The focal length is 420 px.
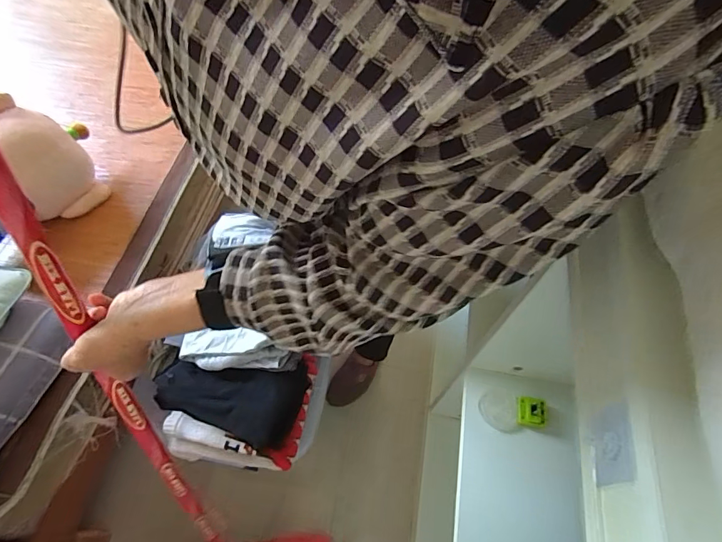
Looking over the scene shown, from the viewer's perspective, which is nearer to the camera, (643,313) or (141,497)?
(643,313)

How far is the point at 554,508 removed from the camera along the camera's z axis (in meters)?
0.581

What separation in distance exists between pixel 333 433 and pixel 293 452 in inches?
14.83

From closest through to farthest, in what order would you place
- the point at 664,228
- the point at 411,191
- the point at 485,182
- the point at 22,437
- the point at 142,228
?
1. the point at 485,182
2. the point at 411,191
3. the point at 664,228
4. the point at 22,437
5. the point at 142,228

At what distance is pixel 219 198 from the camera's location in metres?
1.185

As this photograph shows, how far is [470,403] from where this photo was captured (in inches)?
26.63

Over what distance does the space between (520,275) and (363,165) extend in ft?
0.371

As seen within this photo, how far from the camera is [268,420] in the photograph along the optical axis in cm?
68.0

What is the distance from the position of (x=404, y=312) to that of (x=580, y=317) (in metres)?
0.159

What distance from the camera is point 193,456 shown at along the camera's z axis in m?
0.757

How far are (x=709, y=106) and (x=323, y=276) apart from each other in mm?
235

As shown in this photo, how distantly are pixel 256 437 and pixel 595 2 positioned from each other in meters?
0.689

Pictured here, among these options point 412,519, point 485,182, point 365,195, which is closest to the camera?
point 485,182

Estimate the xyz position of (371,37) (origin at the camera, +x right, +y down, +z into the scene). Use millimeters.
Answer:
(4, -80, 146)

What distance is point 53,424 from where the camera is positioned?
657mm

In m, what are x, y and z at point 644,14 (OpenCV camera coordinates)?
(0.075, -0.067, 0.111)

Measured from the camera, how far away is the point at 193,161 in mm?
954

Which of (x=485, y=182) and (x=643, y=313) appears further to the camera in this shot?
(x=643, y=313)

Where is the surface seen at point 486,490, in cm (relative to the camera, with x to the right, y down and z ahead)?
(18.3, 32.1, 61.8)

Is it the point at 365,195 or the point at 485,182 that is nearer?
the point at 485,182

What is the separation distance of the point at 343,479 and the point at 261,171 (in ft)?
3.220

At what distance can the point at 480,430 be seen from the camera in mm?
659

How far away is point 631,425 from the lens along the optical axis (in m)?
0.248
